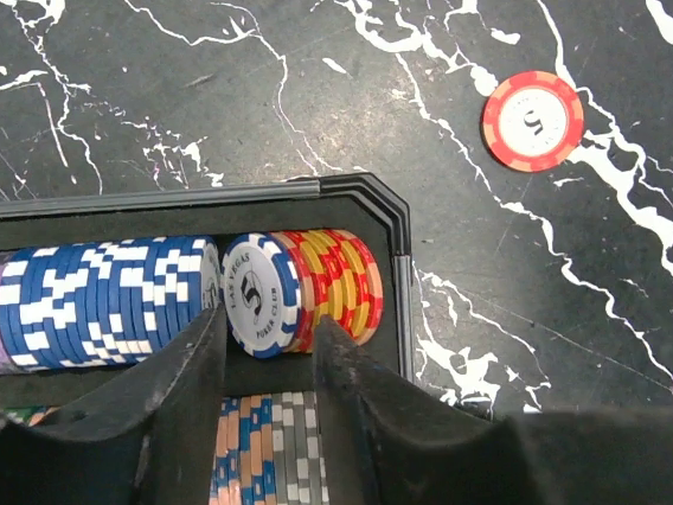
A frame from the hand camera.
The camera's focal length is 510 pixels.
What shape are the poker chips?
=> Round, flat discs
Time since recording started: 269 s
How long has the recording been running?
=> The recording has been running for 269 seconds.
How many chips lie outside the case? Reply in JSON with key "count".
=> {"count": 1}
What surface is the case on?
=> A black marbled surface with white veins
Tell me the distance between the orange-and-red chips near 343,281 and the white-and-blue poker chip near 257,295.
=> approx. 2.6 centimeters
